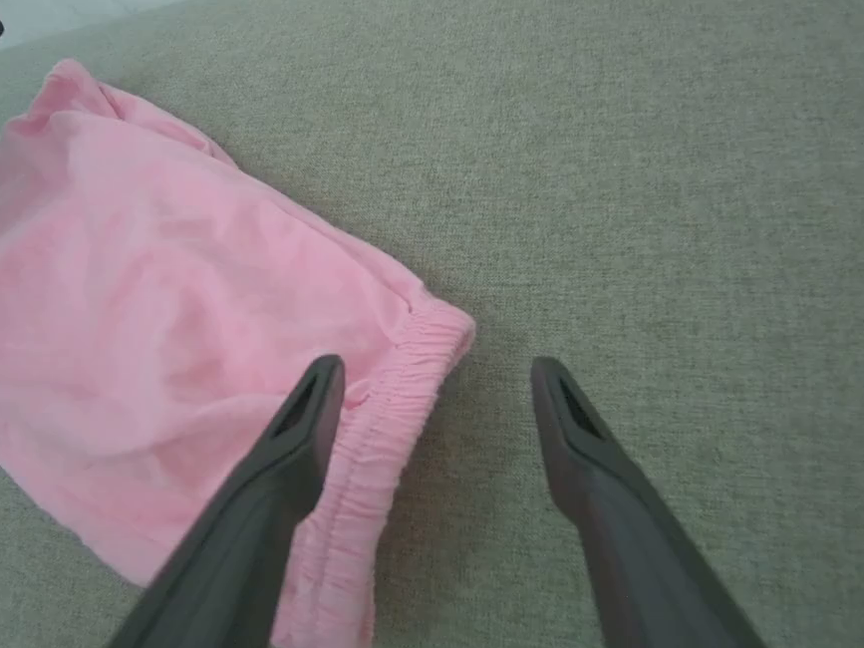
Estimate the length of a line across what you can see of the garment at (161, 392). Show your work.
Physical size ≈ 13.9 cm
Edge pixels: (72, 529), (288, 200)
Apparent size = √((288 - 72)² + (529 - 200)²) = 394 px
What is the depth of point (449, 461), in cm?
16.0
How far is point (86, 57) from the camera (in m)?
0.351
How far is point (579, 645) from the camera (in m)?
0.136
